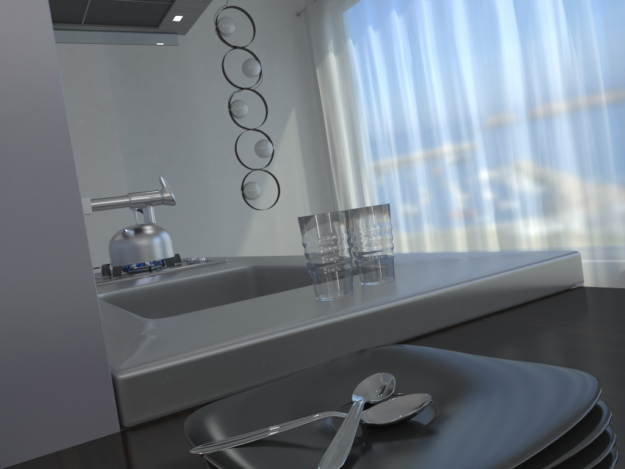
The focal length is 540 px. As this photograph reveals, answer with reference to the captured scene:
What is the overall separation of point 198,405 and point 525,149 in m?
3.28

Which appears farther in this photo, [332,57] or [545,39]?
[332,57]

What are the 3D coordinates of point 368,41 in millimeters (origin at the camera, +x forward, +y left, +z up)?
(4655, -486, 1656)

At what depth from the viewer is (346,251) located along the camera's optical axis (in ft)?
2.43

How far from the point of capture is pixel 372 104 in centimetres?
470

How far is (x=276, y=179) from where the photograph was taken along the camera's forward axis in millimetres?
4607

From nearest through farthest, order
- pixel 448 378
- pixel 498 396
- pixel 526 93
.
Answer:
pixel 498 396
pixel 448 378
pixel 526 93

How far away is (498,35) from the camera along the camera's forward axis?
3524mm

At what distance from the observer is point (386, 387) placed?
402 millimetres

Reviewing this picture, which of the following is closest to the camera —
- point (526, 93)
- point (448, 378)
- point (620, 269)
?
point (448, 378)

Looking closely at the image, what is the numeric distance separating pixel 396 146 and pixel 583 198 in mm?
1686

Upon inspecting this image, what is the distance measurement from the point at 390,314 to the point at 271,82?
4.98 m

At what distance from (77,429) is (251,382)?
17cm

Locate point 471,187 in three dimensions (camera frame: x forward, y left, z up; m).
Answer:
(3.88, -1.14, 0.33)

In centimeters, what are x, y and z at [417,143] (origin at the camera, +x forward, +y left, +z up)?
(427, -83, 71)

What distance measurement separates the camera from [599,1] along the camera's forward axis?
2888 mm

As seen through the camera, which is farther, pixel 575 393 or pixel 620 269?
pixel 620 269

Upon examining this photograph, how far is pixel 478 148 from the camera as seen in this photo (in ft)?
12.3

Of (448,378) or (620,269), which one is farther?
(620,269)

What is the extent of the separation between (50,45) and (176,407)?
1.20ft

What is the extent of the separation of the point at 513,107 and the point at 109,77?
3.27 meters

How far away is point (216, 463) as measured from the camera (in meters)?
0.31

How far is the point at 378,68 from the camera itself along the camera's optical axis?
14.9ft
